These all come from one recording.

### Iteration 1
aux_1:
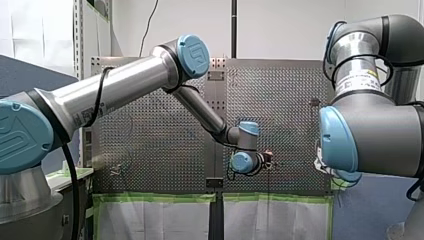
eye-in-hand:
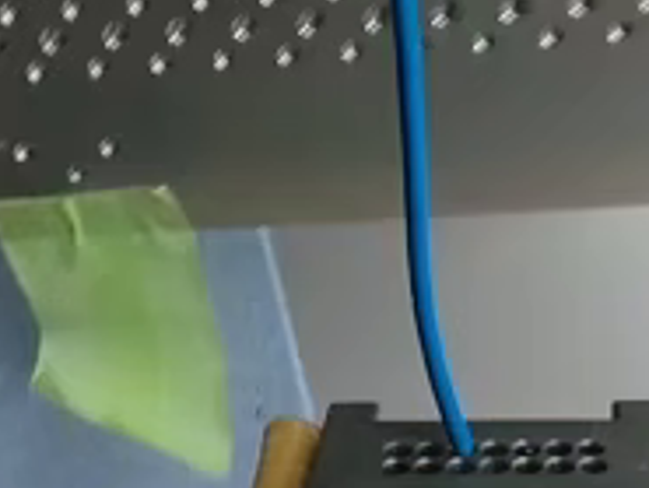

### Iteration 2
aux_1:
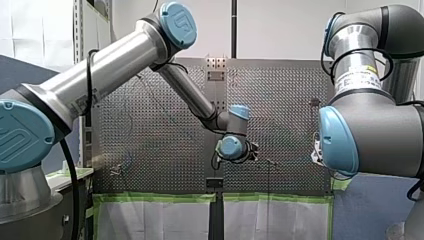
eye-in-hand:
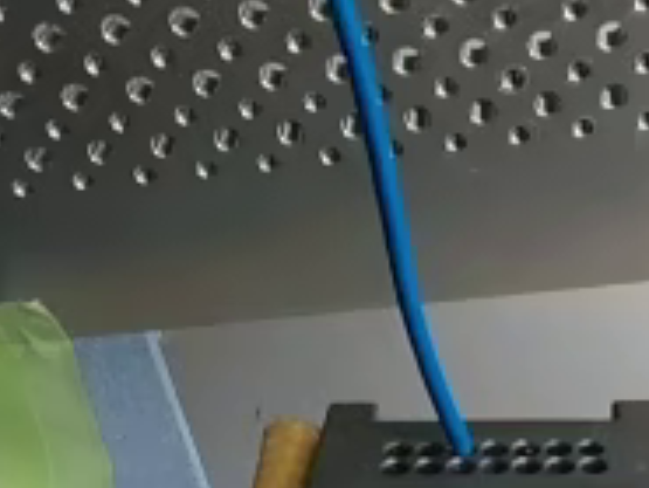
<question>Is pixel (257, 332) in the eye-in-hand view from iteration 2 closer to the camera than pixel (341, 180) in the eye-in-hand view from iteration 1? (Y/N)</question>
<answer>N</answer>
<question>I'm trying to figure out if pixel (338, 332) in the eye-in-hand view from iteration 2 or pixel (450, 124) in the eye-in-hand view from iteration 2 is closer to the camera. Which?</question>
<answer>Pixel (450, 124) in the eye-in-hand view from iteration 2</answer>
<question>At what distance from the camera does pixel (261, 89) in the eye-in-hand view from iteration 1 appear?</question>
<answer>Approx. 33.7 centimeters</answer>
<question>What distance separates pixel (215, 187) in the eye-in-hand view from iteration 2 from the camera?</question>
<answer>Approx. 34.9 centimeters</answer>
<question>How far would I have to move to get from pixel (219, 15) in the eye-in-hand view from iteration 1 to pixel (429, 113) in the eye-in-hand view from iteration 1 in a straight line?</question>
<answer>Approx. 6.9 centimeters</answer>
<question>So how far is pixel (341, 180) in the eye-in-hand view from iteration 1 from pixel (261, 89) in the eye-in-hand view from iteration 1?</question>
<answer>Approx. 4.1 centimeters</answer>
